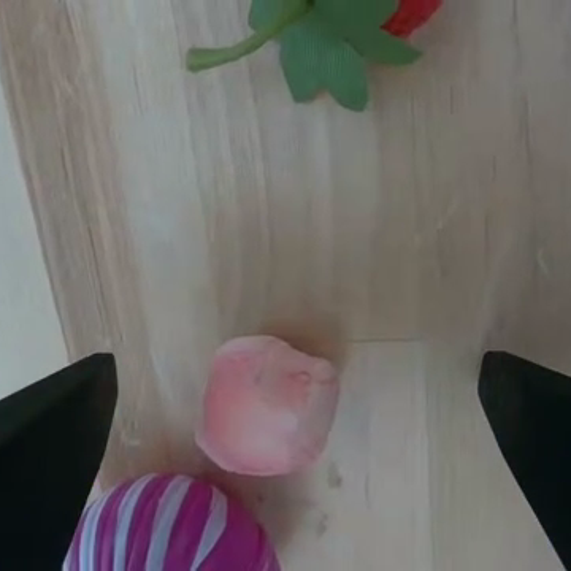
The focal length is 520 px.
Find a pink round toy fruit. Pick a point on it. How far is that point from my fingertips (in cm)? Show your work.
Where the fingertips would meet: at (304, 380), depth ≈ 11.0 cm
Pink round toy fruit: at (272, 387), depth ≈ 10.7 cm
Ahead = object depth - fingertip depth = 10.7 - 11.0 = -0.3 cm
Right of the fingertips ≈ -0.7 cm
Down from the fingertips ≈ 0.1 cm
Total distance = √(ahead² + right² + down²) = √((-0.3)² + (-0.7)² + 0.1²) = 0.8 cm
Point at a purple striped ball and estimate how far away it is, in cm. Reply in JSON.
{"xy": [165, 524], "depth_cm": 11.4}
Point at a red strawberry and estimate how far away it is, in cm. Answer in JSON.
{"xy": [402, 29], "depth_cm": 9.1}
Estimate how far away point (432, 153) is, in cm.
10.2
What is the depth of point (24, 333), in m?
0.142
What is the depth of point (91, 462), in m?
0.094
